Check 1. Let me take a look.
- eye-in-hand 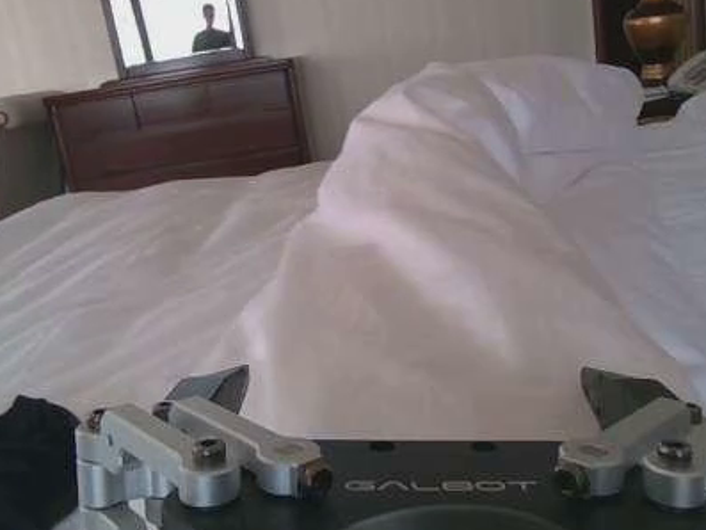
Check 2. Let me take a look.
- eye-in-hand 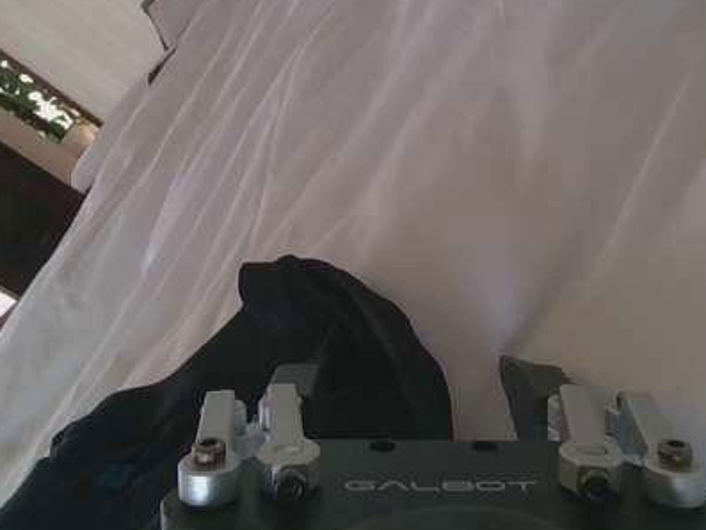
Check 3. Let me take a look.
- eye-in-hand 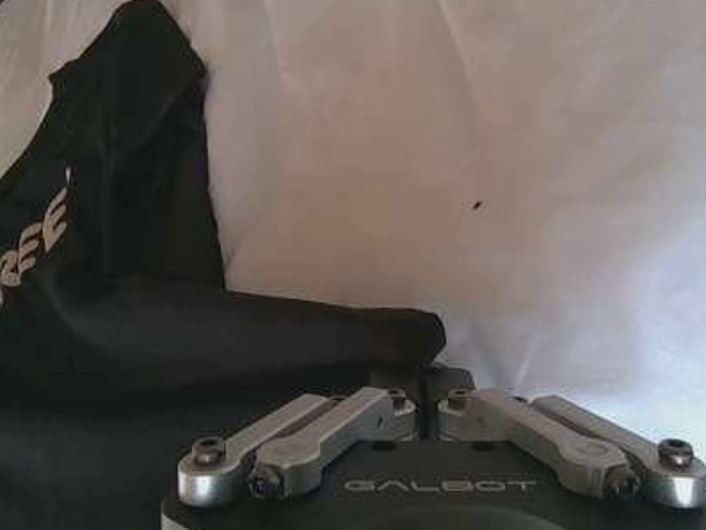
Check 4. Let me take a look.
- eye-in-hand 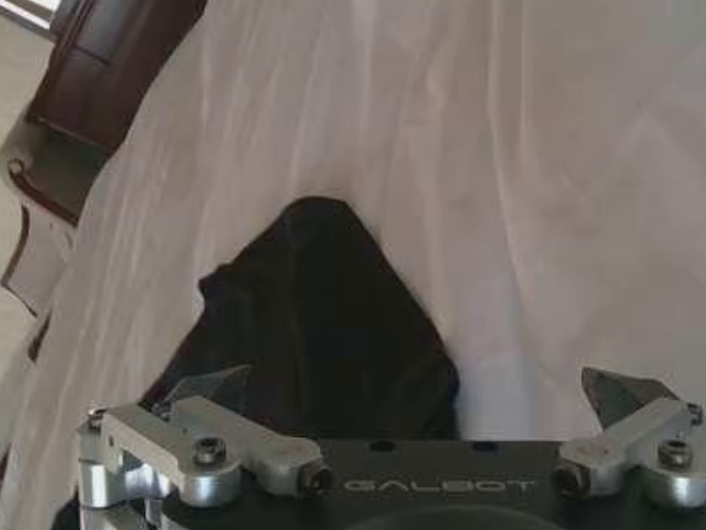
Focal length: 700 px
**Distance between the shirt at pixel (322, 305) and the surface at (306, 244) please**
0.06 m

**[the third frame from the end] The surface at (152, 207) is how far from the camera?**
0.63 m

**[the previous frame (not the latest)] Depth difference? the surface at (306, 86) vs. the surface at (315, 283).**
0.06 m

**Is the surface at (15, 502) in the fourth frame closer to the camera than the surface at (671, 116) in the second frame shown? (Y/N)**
N

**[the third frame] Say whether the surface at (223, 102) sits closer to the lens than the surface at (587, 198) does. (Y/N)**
N

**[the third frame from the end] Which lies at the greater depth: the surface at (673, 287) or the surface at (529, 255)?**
The surface at (529, 255)

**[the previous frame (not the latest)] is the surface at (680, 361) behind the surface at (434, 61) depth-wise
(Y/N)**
N

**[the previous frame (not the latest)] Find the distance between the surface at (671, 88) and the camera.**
0.21 m

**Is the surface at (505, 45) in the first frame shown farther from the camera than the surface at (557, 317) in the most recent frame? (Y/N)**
Y

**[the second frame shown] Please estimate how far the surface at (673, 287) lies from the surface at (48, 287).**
0.62 m

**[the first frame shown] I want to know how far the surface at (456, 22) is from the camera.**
3.52 m

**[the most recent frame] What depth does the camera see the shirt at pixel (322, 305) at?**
0.39 m

